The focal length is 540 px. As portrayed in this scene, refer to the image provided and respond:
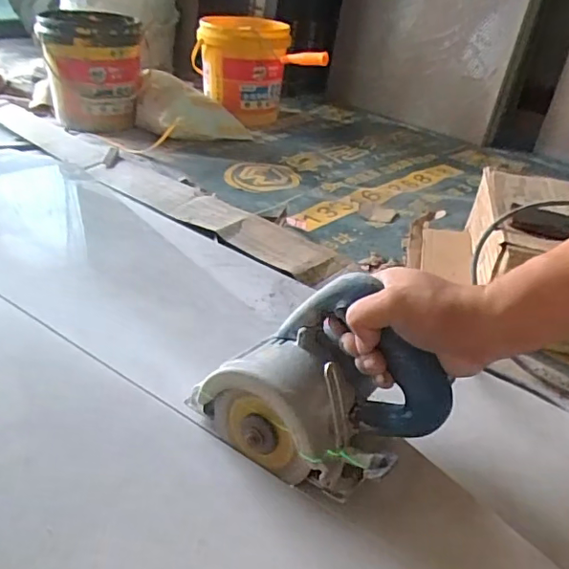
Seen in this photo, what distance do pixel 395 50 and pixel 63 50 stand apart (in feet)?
2.76

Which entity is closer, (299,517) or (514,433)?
(299,517)

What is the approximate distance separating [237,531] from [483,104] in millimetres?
1393

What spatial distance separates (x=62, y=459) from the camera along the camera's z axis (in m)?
0.44

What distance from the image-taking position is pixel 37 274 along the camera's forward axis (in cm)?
64.7

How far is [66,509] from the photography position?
0.40 meters

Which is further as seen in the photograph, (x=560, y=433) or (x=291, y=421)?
(x=560, y=433)

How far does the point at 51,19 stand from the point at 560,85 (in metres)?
1.21

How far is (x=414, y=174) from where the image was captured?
1.24 meters

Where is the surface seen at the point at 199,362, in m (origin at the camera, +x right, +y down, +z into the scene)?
(-0.087, 0.080, 0.544)

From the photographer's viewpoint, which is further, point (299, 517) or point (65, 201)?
point (65, 201)

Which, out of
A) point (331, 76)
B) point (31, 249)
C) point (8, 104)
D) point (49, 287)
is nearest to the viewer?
point (49, 287)

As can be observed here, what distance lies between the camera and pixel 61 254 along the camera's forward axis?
0.69 meters

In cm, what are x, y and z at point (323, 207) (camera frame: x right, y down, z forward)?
(7.5, -14.9, 103.6)

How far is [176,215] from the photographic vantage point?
946 millimetres

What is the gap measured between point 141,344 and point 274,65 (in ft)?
3.32

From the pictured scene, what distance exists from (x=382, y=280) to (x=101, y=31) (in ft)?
3.48

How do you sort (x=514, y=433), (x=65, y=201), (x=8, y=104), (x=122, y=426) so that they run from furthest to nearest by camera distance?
1. (x=8, y=104)
2. (x=65, y=201)
3. (x=514, y=433)
4. (x=122, y=426)

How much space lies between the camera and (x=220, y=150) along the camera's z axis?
1.28 meters

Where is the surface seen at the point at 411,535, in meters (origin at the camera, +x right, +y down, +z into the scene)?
(0.099, 0.195, 0.414)

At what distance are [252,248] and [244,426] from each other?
1.512 feet

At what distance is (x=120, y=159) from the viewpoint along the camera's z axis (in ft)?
3.72

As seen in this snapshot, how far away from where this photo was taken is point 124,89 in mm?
1246
